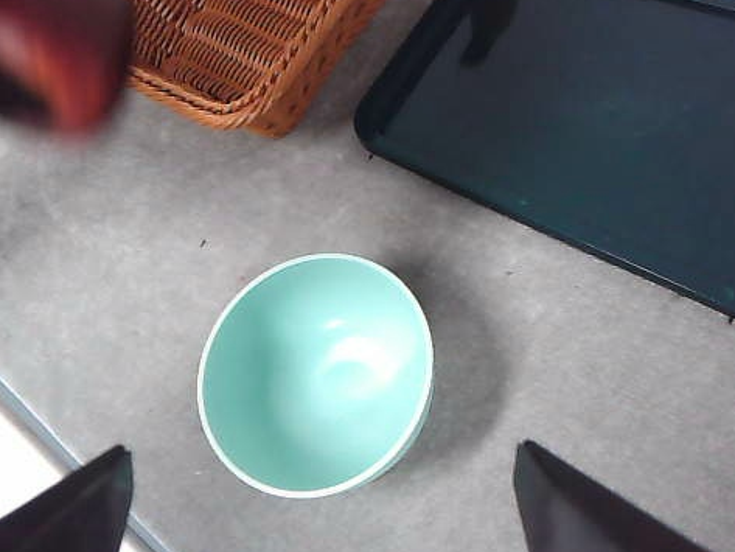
Fingertips to the basket at (240, 34): how far?
[A] 442 mm
[B] 720 mm
Answer: A
How should the TCP move, along its own three axes, to reach the dark tray at (619, 109)?
[A] 159 mm right, 30 mm down, 285 mm forward
[B] 159 mm left, 30 mm down, 285 mm forward
[C] 159 mm left, 30 mm up, 285 mm forward
[D] 159 mm right, 30 mm up, 285 mm forward
Answer: D
Tell me how much farther the gripper must advance to line up with the teal bowl at (316, 363).
[A] 34 mm
[B] 127 mm
[C] 246 mm
[D] 65 mm
Answer: C
Exercise: find the lateral displacement from the fingertips to the teal bowl at (316, 363).
Answer: 4 mm left
